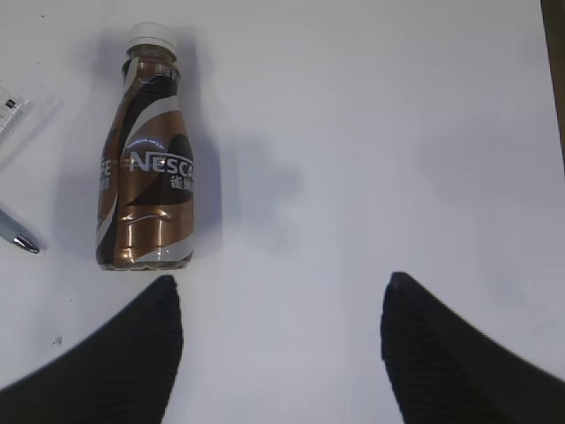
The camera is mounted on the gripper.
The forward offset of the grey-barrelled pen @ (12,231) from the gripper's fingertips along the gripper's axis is 16.1 centimetres.
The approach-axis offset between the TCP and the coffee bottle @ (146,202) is 13.2 centimetres.
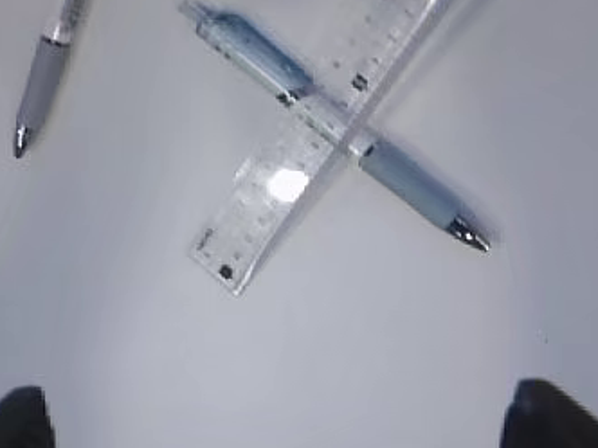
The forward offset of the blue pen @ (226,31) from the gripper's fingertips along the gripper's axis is 23.4 centimetres.
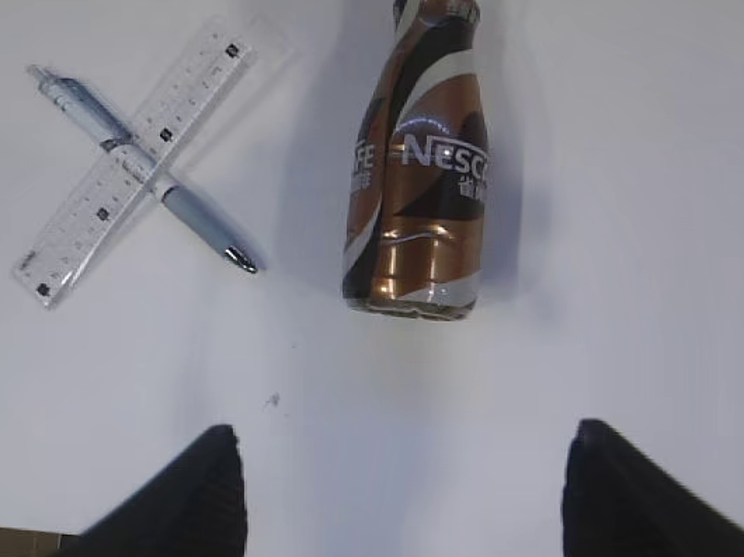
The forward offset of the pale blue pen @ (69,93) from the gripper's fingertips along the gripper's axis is 25.0 centimetres.
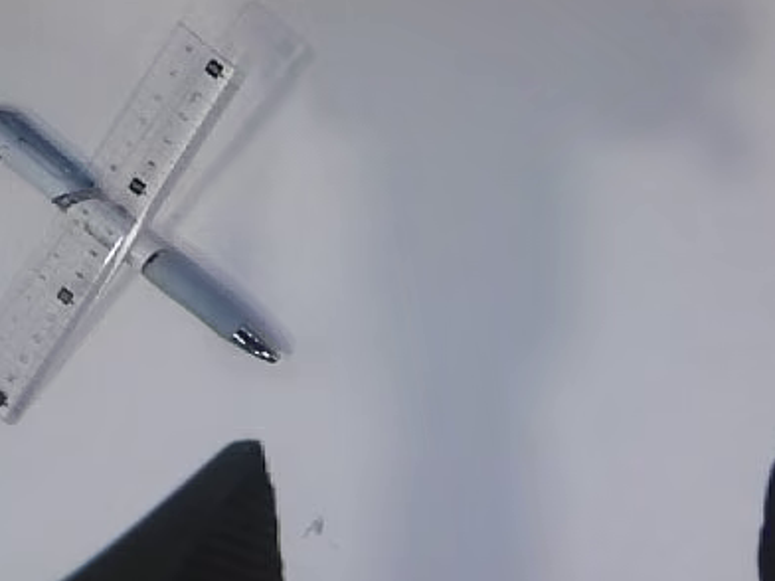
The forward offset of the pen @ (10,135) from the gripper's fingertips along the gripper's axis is 23.5 centimetres.
